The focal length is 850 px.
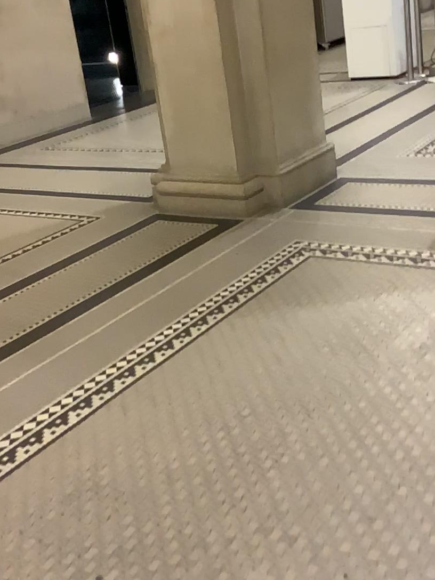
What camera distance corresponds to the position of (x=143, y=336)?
3.72 metres

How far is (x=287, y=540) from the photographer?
2.36 meters

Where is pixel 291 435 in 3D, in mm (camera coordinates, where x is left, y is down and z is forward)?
(-243, 477, 2833)

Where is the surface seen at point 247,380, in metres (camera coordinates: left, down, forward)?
(-0.11, 0.34, 3.23)

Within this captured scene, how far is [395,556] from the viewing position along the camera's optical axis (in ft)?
7.34

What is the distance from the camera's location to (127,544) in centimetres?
244

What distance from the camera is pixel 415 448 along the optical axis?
8.74 feet

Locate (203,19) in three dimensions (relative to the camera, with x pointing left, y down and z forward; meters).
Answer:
(0.08, -1.58, 4.88)

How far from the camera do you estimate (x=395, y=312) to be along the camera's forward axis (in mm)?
3610

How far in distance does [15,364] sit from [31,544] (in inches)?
50.3

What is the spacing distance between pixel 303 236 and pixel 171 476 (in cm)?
220

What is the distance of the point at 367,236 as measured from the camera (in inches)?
177

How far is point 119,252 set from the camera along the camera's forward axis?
4807 mm

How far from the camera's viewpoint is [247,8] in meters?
4.83
